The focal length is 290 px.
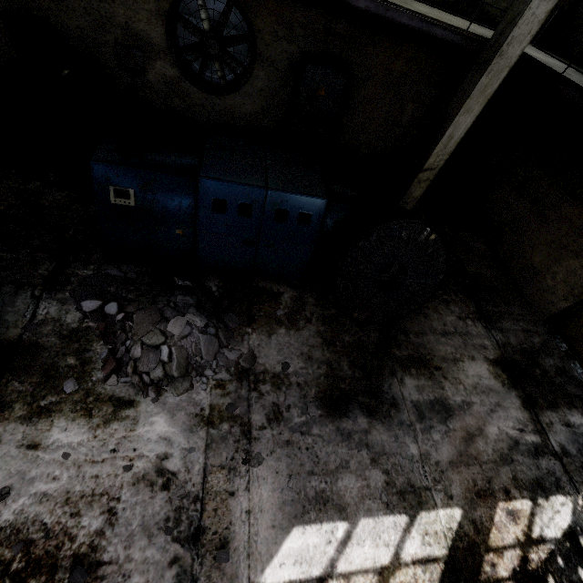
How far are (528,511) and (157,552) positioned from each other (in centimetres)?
539

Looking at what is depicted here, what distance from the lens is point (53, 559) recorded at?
3.04 metres

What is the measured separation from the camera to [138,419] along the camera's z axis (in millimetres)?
3971

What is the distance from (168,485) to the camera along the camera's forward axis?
3.64 m

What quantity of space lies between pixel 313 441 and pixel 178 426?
1969 mm

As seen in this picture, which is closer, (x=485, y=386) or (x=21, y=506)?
(x=21, y=506)

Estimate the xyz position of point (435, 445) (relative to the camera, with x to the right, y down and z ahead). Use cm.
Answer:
(238, 254, 480)

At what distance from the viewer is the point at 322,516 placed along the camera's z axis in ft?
12.6

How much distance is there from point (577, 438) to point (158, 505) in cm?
738

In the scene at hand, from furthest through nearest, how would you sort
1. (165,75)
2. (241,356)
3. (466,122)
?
(165,75) → (466,122) → (241,356)

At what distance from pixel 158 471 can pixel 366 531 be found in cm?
284

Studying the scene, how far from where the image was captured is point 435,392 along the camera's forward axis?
5.41 metres

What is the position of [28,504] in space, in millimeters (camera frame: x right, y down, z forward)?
(-2916, 2360, 3234)

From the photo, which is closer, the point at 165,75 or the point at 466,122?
the point at 466,122

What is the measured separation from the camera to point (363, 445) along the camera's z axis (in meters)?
4.51

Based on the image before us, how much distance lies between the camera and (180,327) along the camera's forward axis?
4461 millimetres

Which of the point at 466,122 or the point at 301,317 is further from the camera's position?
the point at 466,122

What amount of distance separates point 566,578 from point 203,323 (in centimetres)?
642

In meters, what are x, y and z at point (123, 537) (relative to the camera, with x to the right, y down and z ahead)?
(-1.88, 2.76, 3.27)

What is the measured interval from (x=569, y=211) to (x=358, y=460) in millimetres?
7754

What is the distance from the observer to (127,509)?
341 cm

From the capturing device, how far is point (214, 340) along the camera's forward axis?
4773 millimetres

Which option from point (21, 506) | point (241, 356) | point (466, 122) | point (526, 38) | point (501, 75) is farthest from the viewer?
point (466, 122)
